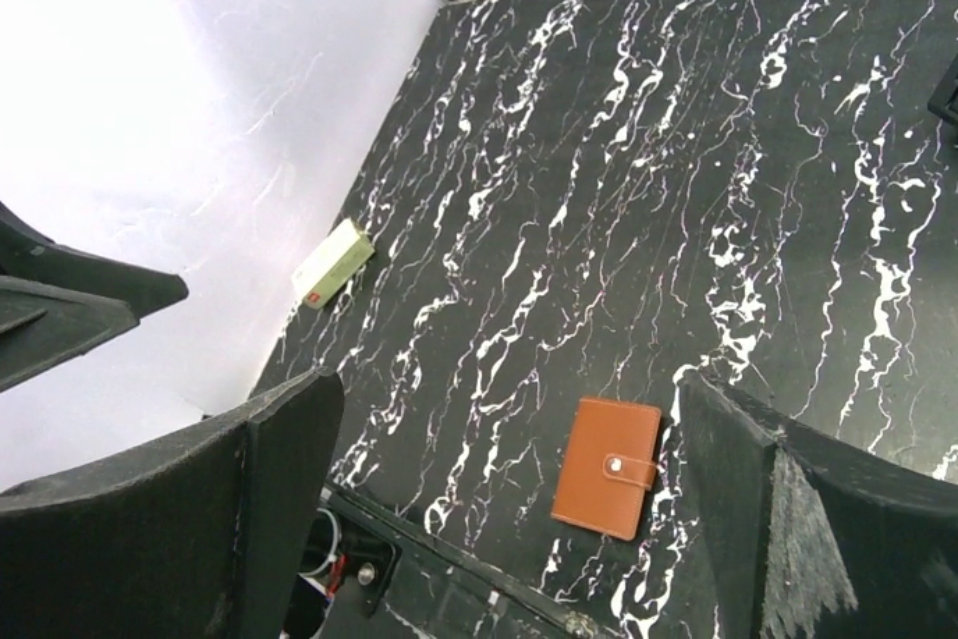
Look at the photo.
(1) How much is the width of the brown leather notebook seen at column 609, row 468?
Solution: Approximately 3.1 inches.
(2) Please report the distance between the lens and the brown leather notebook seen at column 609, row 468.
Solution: Approximately 19.0 inches.
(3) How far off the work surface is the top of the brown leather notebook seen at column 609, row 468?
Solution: Approximately 0.8 inches.
